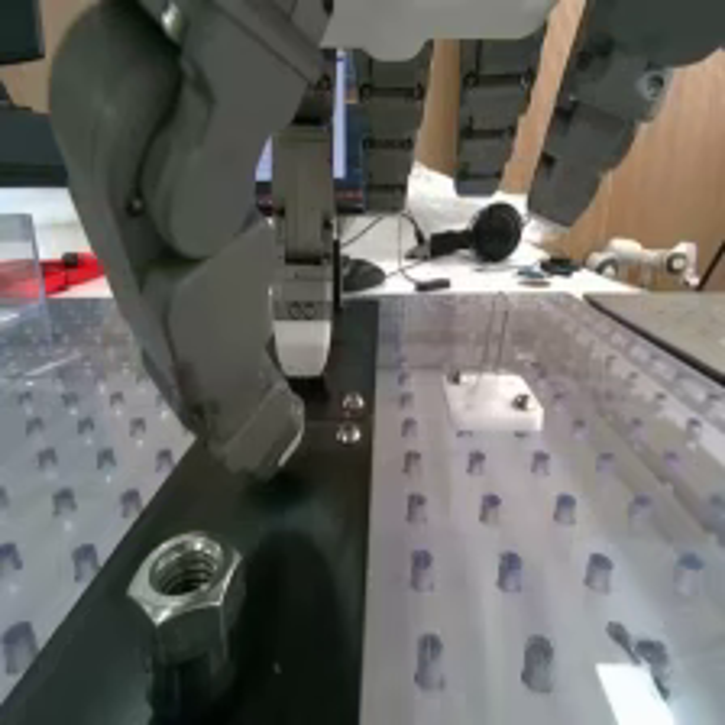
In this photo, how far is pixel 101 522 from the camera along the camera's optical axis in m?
0.142

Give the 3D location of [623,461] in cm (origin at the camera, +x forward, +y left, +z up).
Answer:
(16.8, -9.7, -2.9)

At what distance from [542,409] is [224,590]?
0.165 meters

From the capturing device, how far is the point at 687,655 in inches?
3.96

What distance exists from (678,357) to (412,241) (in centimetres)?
90.6

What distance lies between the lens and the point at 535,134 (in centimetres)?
233.9

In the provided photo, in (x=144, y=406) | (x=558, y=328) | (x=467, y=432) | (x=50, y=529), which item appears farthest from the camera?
(x=558, y=328)

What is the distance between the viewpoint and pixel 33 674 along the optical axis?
0.089 m

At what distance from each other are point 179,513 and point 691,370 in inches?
10.27

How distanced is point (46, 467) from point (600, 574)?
0.194m

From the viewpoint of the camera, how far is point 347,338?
10.80 inches

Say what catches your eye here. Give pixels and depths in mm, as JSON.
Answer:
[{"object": "likely bearing", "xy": [182, 597], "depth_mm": 79}]

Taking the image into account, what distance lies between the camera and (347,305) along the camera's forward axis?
1.144 feet

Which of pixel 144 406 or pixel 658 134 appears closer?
pixel 144 406

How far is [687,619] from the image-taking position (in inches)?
4.25

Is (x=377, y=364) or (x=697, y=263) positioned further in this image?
(x=697, y=263)

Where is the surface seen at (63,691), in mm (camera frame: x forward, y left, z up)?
(86, 59, -49)

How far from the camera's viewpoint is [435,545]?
13.1 cm
